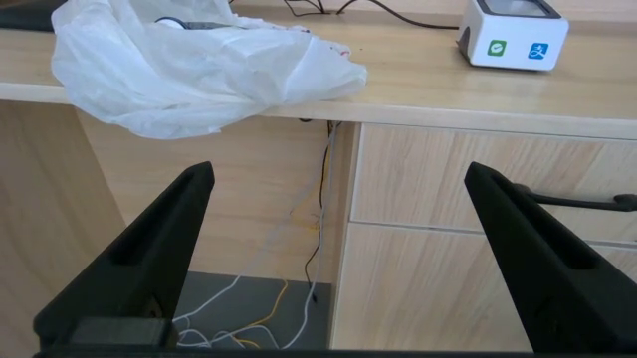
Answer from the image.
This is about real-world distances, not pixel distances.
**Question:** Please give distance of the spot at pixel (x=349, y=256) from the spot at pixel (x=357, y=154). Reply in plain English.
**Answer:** About 15.9 cm, straight-line.

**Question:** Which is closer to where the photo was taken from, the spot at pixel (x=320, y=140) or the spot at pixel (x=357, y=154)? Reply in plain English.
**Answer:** I'd say the spot at pixel (x=357, y=154).

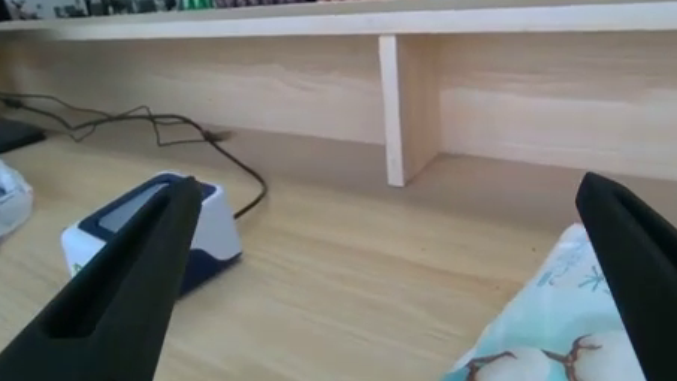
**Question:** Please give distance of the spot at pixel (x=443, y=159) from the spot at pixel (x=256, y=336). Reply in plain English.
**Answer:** About 31.8 cm, straight-line.

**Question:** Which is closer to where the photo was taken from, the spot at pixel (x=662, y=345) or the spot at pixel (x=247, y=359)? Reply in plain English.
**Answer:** I'd say the spot at pixel (x=662, y=345).

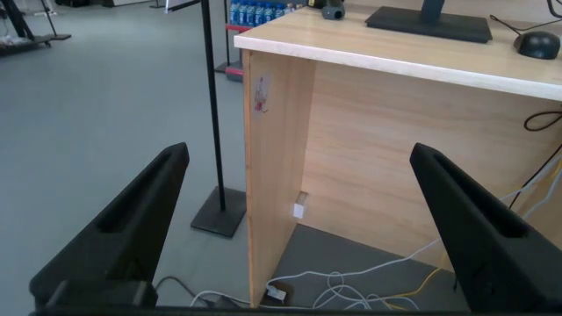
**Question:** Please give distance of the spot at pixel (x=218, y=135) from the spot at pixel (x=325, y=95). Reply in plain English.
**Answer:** About 46.8 cm, straight-line.

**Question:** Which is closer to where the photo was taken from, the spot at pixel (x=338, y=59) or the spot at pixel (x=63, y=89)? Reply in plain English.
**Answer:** I'd say the spot at pixel (x=338, y=59).

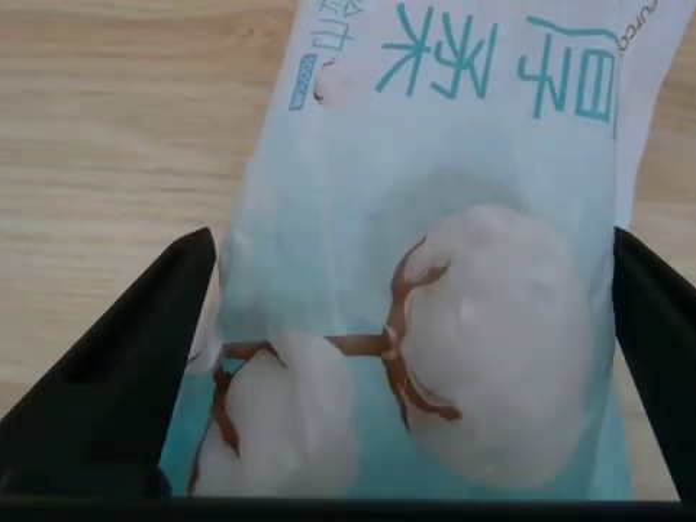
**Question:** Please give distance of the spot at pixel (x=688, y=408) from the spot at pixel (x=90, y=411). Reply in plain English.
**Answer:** About 9.7 cm, straight-line.

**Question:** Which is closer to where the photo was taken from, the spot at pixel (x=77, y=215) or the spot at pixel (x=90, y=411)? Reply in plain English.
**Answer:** I'd say the spot at pixel (x=90, y=411).

